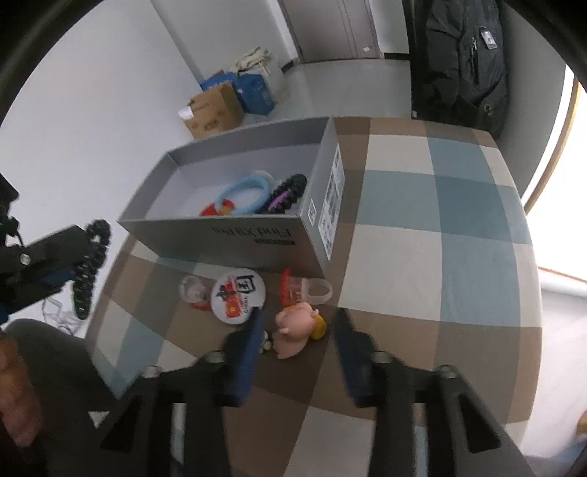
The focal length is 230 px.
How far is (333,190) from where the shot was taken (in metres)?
0.147

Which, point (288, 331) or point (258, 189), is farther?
point (258, 189)

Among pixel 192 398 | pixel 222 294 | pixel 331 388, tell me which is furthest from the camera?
pixel 222 294

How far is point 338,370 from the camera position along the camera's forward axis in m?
0.114

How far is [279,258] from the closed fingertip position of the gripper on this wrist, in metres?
0.037

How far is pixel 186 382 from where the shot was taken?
6.3cm

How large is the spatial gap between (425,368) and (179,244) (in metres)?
0.185

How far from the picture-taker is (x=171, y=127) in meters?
0.878

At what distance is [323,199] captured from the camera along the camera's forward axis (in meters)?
0.123

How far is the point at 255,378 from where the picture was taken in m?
0.123

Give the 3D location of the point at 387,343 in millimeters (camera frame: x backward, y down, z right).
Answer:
(-113, 49, 49)

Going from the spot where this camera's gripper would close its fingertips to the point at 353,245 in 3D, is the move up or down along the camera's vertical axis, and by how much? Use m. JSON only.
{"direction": "up", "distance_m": 0.043}

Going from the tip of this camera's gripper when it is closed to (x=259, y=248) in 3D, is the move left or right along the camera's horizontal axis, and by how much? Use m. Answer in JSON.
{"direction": "left", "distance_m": 0.023}

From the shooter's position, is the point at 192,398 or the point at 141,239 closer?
the point at 192,398

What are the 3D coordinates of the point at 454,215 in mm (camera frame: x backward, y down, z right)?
(-137, -29, 115)

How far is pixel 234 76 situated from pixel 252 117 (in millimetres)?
276

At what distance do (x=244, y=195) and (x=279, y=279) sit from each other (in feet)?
0.318

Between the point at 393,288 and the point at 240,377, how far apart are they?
100mm

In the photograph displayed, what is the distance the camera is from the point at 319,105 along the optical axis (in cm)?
111.2

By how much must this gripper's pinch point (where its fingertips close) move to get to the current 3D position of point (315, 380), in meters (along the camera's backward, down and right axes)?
(0.015, 0.034, 0.008)

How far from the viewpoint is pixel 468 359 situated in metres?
0.091

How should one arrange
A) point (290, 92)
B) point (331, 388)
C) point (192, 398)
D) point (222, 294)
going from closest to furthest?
point (192, 398) < point (331, 388) < point (222, 294) < point (290, 92)

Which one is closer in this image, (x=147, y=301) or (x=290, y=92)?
(x=147, y=301)

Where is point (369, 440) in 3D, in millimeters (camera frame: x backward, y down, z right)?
(-87, 99, 38)

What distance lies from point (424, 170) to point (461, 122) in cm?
25.7

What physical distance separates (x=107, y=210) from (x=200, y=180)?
0.865 m

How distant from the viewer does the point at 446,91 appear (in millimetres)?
249
